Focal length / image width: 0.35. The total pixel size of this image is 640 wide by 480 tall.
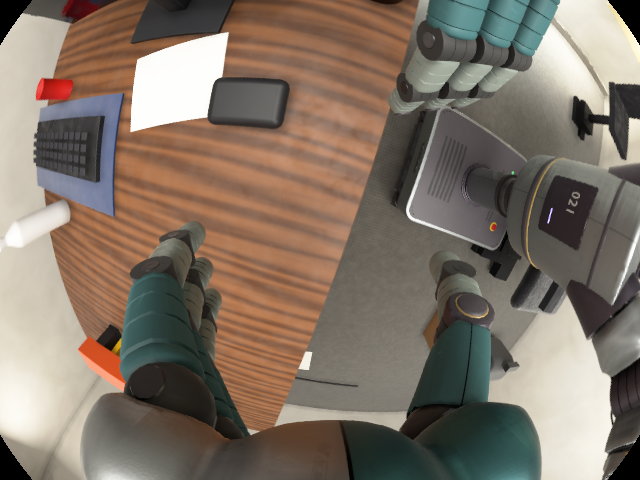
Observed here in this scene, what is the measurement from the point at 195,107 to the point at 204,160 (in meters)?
0.109

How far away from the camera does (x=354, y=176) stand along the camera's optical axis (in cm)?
38.6

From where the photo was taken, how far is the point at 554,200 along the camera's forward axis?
316mm

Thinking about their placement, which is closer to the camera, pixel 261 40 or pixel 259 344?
pixel 261 40

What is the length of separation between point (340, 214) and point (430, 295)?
1295 millimetres

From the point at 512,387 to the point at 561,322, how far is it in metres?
0.910

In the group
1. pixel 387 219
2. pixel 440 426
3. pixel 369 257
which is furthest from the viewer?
pixel 369 257

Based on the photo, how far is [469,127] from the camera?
0.739 metres

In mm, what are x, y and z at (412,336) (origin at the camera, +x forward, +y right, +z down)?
(1551, 722, 753)

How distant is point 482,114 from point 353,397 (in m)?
2.621

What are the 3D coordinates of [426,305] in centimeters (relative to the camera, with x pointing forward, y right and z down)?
(143.1, 75.4, 46.4)

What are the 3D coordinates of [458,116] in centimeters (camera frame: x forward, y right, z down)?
(72.6, 58.3, -52.0)

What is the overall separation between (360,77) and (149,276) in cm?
40.6

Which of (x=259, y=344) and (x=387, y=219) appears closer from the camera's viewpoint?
(x=259, y=344)

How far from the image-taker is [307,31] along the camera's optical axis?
0.280 m

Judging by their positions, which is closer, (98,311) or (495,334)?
(98,311)

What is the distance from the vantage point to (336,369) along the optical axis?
1.705 meters

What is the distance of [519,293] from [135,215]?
4.872 ft

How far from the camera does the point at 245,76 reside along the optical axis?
1.031ft

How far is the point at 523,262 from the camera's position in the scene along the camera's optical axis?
130.2 centimetres

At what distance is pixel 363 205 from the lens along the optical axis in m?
1.171

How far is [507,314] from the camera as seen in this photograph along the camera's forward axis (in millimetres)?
1513

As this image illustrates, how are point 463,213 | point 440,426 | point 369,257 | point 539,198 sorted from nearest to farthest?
1. point 440,426
2. point 539,198
3. point 463,213
4. point 369,257
